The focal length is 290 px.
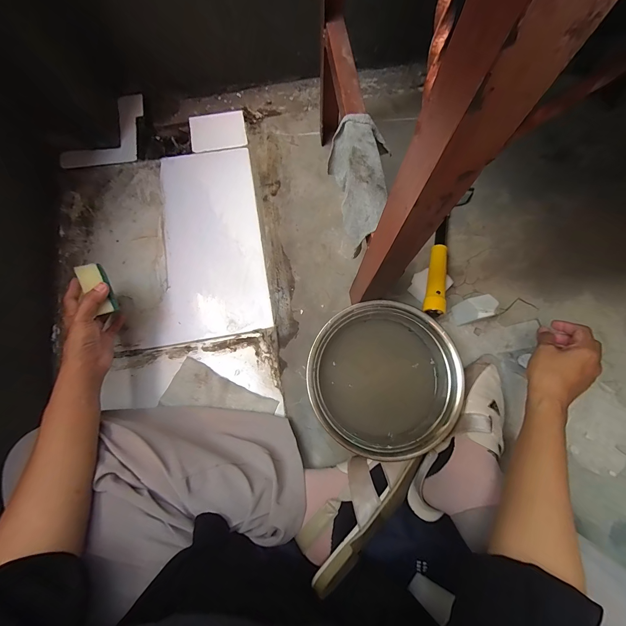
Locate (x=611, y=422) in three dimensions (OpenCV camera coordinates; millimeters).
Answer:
(493, 180, 484)

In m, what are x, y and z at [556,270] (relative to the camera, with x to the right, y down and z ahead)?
(0.455, -0.079, 0.549)

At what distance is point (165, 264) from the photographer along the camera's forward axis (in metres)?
0.552

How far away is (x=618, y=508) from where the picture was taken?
0.456 m

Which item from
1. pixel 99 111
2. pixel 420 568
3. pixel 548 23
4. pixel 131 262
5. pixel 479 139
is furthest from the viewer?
pixel 99 111

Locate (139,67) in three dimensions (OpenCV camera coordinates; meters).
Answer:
(-0.367, -0.521, 0.621)

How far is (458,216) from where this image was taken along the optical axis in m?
0.575

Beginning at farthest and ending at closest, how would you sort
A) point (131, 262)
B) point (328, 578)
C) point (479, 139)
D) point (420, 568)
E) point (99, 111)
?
point (99, 111) > point (131, 262) > point (420, 568) > point (328, 578) > point (479, 139)

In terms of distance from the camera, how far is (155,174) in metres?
0.598

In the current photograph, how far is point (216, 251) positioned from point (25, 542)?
0.447 meters

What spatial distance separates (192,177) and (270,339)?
1.194 ft

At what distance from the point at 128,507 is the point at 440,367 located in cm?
46.6

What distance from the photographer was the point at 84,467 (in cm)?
34.4

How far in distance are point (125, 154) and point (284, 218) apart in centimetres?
36.0

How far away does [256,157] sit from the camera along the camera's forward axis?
615 millimetres

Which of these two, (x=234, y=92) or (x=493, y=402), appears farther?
(x=234, y=92)

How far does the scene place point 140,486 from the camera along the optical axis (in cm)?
36.3

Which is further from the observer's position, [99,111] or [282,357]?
[99,111]

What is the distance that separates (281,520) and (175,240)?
503 millimetres

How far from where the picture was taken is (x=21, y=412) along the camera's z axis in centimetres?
45.2

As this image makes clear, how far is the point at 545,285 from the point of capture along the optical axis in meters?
0.543

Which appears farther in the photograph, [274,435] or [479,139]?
[274,435]

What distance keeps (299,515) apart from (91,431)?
29.2 cm
